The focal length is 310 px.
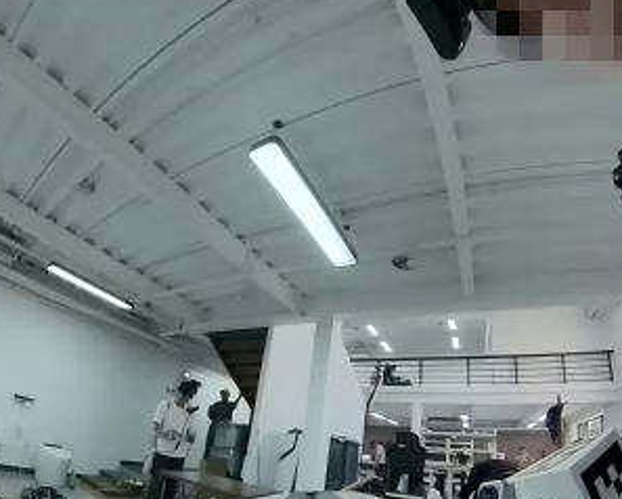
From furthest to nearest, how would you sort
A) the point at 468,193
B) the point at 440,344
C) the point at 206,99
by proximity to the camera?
the point at 440,344
the point at 468,193
the point at 206,99

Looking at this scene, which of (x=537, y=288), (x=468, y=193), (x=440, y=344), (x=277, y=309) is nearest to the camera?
(x=468, y=193)

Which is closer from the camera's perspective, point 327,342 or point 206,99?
point 206,99

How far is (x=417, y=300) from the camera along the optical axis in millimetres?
3260

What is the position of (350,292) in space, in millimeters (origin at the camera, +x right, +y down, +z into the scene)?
(468, 492, 3684)

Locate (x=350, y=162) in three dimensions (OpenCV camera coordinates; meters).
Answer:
(0.266, -0.595, 2.200)

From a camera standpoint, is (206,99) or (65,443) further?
(65,443)

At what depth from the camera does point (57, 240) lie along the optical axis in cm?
309.7

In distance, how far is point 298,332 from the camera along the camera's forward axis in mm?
4426

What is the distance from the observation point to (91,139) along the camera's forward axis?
1.935 m

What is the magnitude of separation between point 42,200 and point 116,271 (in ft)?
4.167

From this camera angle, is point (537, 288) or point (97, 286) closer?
point (537, 288)

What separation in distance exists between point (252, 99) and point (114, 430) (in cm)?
540.1

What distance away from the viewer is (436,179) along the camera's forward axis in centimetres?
218.6

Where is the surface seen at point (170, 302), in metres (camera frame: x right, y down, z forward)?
(-2.071, 0.714, 4.401)

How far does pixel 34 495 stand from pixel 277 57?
4.415 metres

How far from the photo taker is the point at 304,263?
329.4 centimetres

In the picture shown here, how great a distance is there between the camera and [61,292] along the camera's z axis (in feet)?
13.445

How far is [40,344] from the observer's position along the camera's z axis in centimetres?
371.8

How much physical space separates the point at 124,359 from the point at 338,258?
4.537 metres

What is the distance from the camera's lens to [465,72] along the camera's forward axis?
1.556 m

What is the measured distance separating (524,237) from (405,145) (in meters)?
1.337

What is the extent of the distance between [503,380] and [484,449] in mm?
1588
